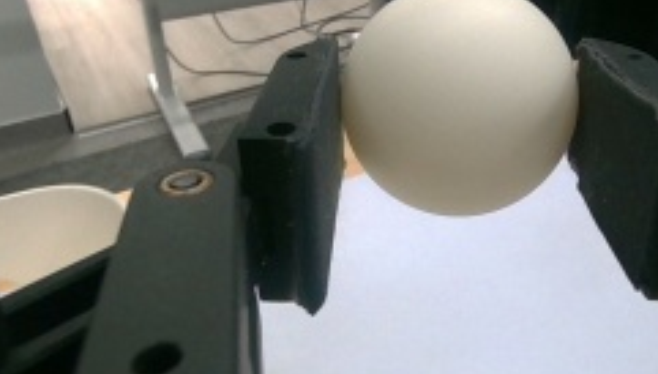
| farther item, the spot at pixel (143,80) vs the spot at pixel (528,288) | spot at pixel (143,80) |
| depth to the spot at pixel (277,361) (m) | 0.366 |
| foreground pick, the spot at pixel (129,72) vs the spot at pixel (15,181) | spot at pixel (15,181) |
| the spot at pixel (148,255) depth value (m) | 0.068 |
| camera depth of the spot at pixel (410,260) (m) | 0.427 |
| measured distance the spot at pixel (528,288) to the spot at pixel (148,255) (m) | 0.373 |
